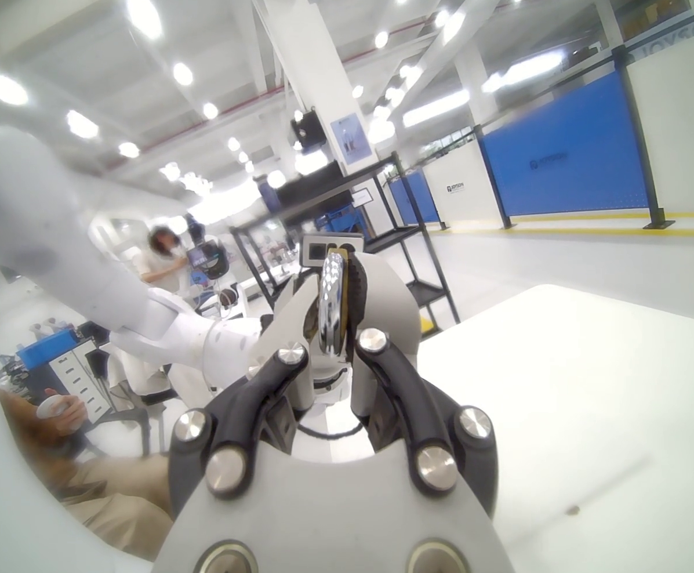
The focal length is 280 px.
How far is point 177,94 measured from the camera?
382.1cm

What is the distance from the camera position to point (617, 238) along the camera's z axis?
1.856 m

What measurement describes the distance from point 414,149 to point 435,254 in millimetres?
4824

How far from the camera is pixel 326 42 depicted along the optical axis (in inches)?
115.82

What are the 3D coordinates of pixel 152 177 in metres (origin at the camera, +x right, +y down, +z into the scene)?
(-3.657, -2.051, 4.998)

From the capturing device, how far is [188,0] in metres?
2.612

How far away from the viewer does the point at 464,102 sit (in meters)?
5.073

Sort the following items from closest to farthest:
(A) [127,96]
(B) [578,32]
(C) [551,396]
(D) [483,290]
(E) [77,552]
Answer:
(E) [77,552] → (C) [551,396] → (D) [483,290] → (A) [127,96] → (B) [578,32]

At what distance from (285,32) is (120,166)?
373.2cm

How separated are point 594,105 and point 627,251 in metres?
1.029

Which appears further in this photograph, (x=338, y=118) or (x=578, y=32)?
(x=578, y=32)

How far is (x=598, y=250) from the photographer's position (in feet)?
6.096

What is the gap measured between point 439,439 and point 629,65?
2569 millimetres

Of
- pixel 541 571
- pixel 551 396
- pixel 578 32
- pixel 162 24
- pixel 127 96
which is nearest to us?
pixel 541 571

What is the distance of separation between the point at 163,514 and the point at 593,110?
302.4 cm

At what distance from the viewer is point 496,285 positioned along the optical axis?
215.4cm

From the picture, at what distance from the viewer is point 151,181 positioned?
5.091 m

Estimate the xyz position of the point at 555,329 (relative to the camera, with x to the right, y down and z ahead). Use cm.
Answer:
(37.8, 7.8, 49.9)

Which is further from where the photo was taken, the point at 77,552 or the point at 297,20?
the point at 297,20

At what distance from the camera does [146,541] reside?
1.890 ft

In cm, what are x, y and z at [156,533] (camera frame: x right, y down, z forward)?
(-43.5, 56.7, 59.4)

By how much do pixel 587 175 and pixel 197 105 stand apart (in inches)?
203.60

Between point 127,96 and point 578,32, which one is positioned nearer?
point 127,96
